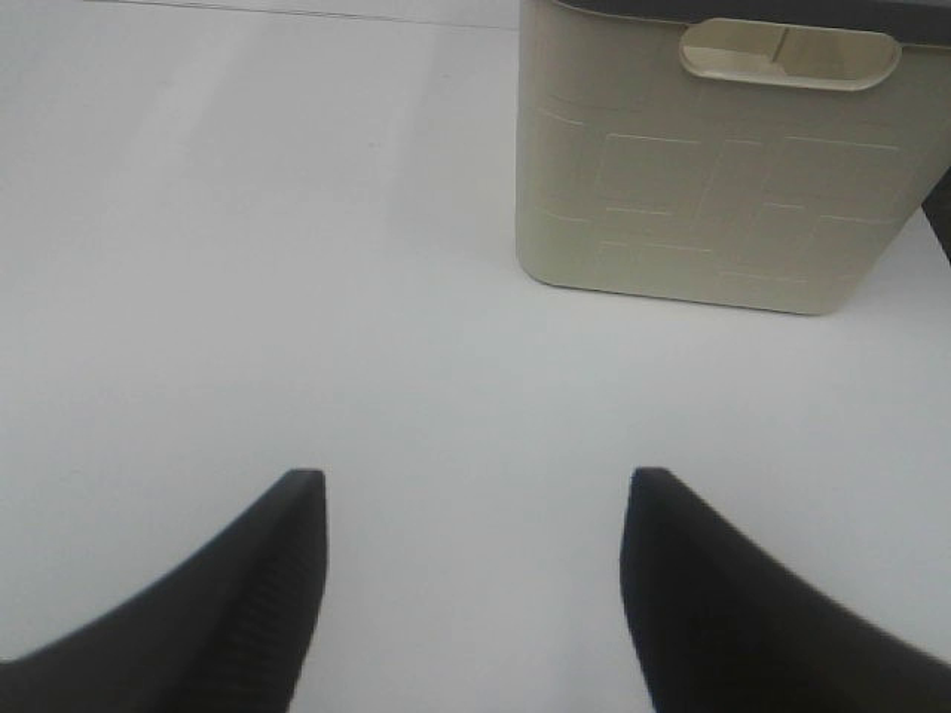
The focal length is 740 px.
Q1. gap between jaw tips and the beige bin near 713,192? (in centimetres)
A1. 31.6 centimetres

